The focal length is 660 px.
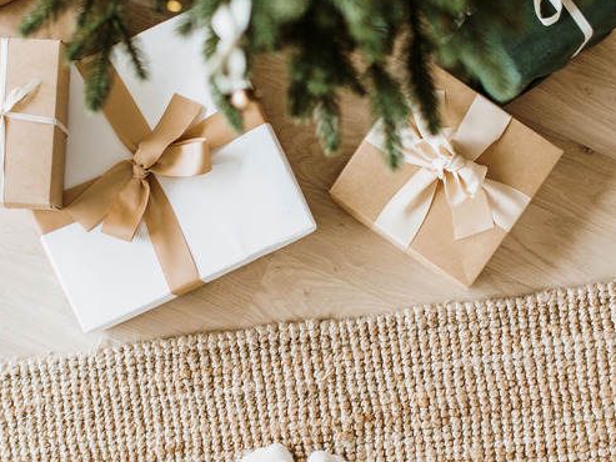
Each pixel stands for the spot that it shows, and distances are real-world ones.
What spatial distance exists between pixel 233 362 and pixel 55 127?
43 cm

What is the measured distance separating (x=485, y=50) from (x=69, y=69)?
560mm

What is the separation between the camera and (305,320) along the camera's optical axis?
1015 mm

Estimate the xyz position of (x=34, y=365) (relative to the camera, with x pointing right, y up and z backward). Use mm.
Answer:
(-419, -206, -1002)

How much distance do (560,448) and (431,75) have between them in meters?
0.66

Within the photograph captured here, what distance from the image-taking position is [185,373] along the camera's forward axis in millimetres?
999

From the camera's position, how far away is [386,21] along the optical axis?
1.71 feet

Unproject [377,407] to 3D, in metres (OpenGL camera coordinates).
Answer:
(0.11, -0.27, -1.00)

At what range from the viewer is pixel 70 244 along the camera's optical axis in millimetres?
892

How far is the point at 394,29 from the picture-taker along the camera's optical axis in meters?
0.55

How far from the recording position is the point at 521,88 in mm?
922

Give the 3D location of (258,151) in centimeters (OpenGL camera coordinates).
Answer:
(-7, 11, -90)

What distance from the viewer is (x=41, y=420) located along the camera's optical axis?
100 cm

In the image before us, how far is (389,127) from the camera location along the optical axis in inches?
22.5

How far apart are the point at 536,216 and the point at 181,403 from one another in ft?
2.03

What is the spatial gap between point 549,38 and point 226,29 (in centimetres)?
56

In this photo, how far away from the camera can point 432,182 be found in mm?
926

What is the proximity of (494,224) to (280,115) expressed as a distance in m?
0.37
